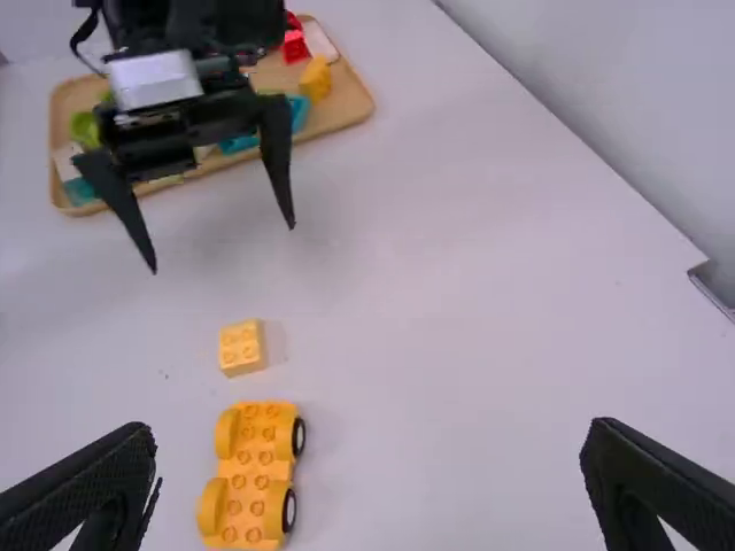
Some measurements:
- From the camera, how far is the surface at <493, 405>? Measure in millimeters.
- Approximately 338 millimeters.
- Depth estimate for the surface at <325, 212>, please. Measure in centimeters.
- 46 centimeters or so.
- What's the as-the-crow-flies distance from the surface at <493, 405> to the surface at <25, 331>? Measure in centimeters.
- Somewhere around 42 centimeters.
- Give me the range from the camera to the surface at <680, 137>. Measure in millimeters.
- Roughly 405 millimeters.
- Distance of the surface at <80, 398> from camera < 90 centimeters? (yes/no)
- Yes
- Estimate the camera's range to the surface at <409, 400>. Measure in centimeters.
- I'd say 35 centimeters.
